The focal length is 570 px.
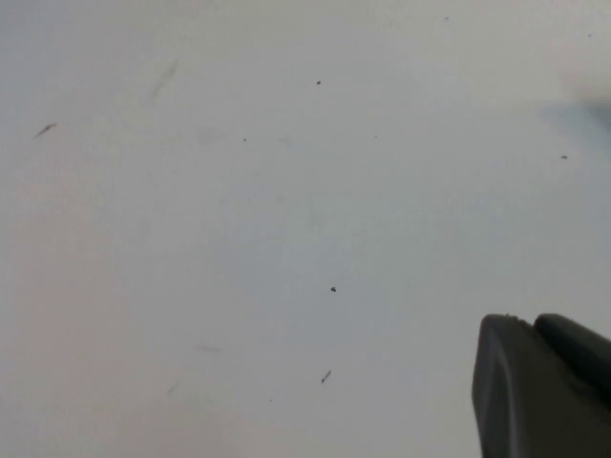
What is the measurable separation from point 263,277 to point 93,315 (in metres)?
0.080

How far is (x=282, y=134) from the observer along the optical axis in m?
0.326

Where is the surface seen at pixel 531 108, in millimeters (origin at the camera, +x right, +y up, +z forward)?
(122, 69, 310)

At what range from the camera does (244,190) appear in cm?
30.3

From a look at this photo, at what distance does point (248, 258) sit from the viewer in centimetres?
27.6

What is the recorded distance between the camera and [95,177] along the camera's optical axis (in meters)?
0.321

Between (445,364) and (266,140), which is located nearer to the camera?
(445,364)

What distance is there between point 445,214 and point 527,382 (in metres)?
0.197

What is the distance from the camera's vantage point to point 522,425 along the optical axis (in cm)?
7.3

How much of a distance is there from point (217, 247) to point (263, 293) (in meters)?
0.037

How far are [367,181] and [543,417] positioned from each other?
0.227m

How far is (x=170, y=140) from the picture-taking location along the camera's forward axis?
1.092 feet

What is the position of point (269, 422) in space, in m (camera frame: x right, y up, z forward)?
(-0.013, -0.072, 0.225)

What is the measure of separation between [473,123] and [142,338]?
20.1 cm

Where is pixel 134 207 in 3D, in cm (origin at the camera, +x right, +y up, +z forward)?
(-8.8, 1.5, 30.4)

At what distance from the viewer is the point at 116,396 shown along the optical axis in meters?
0.241

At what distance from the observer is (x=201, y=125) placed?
0.338 metres

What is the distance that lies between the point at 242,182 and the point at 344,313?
0.097 meters

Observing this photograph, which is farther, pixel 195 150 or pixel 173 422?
pixel 195 150

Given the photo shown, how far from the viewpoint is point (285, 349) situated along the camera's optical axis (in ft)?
0.802
